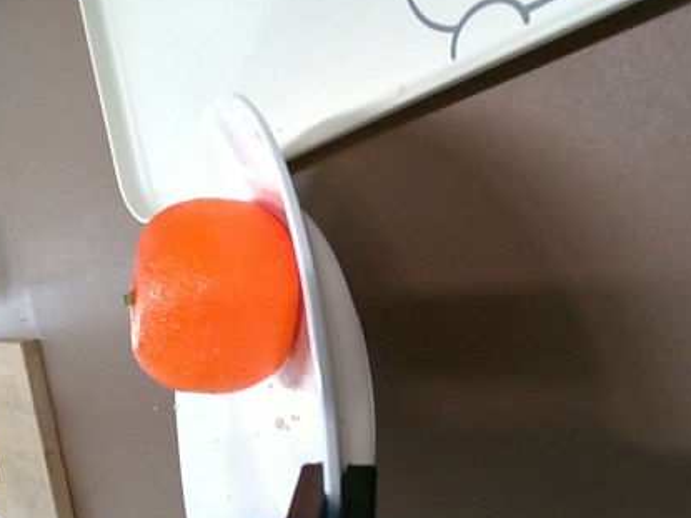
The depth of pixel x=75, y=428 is 0.601 metres.
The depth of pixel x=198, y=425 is 0.293 metres.
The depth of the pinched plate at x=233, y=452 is 0.272 metres.
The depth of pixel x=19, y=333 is 0.690 metres.
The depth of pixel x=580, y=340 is 0.202 metres.
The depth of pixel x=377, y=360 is 0.275 metres.
